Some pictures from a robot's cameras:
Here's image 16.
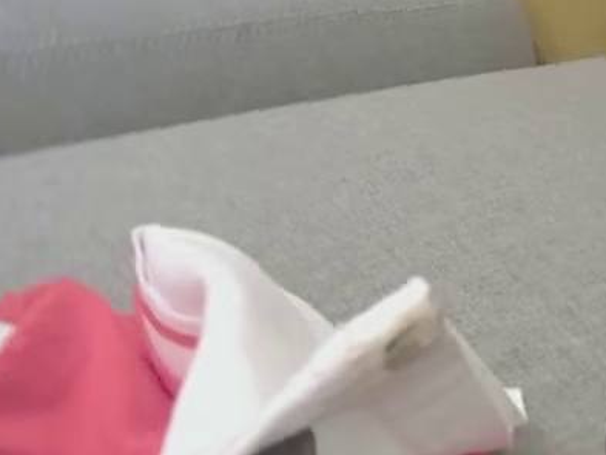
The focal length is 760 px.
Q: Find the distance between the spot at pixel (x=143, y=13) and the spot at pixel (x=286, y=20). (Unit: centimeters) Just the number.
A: 8.9
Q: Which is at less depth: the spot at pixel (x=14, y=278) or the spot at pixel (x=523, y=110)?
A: spot at pixel (x=14, y=278)
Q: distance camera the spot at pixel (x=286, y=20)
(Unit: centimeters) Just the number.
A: 54.5
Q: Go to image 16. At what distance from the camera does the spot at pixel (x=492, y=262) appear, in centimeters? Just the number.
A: 26.1
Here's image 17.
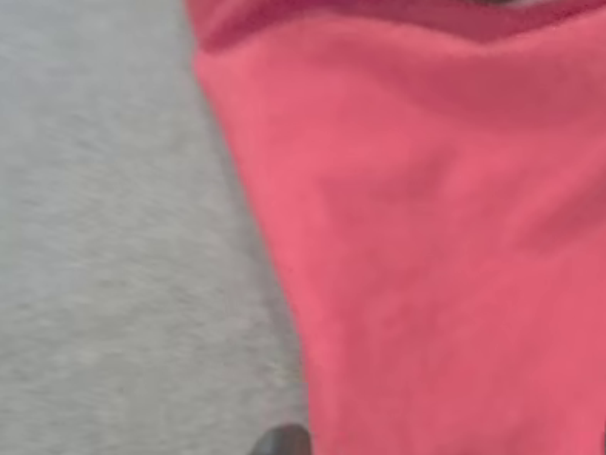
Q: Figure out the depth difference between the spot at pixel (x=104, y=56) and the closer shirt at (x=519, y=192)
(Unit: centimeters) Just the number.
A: 6.5
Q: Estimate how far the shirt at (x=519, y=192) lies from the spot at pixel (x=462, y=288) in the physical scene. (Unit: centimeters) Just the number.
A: 3.1
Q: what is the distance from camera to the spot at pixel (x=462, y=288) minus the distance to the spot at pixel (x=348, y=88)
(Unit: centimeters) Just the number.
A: -2.9
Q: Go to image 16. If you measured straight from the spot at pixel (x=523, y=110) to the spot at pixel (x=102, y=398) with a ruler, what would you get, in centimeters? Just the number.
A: 26.3
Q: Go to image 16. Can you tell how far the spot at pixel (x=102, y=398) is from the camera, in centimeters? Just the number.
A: 17.8
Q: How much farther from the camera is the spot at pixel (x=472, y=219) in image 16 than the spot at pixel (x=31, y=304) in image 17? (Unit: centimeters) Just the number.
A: 9.8
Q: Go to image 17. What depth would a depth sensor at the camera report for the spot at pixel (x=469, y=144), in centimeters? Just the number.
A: 18.4
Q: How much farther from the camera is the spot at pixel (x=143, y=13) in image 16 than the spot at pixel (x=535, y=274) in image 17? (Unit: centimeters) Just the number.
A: 35.4
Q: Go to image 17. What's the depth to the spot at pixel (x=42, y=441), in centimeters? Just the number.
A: 16.3
